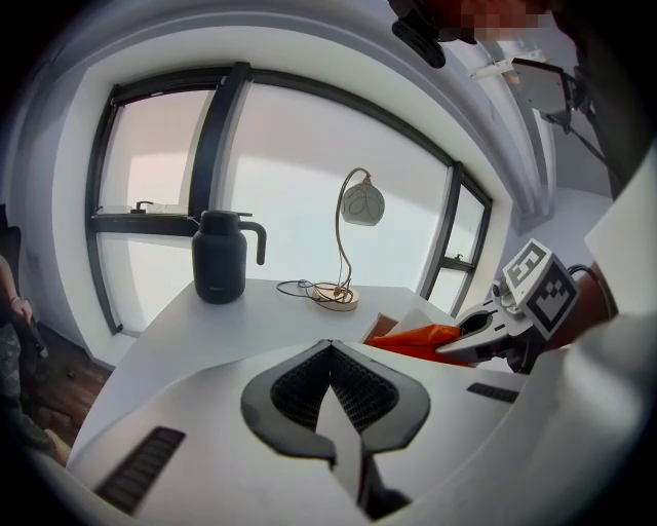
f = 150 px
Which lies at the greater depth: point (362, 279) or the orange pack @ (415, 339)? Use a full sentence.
Depth comparison of point (362, 279) and the orange pack @ (415, 339): the farther is point (362, 279).
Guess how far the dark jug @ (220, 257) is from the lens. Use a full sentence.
The estimated depth of the dark jug @ (220, 257) from the camera is 30.4 cm.
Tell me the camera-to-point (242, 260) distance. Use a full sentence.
Looking through the camera, point (242, 260) is about 36.3 cm away.
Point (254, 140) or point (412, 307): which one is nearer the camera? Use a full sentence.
In this photo, of point (254, 140) and point (412, 307), the one closer to the camera is point (412, 307).
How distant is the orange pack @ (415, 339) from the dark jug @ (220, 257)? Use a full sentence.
The direct distance between the dark jug @ (220, 257) and the orange pack @ (415, 339) works out to 39.8 cm.
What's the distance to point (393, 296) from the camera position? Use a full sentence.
The estimated depth of point (393, 296) from the camera is 60.2 cm.
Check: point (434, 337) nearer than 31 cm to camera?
Yes
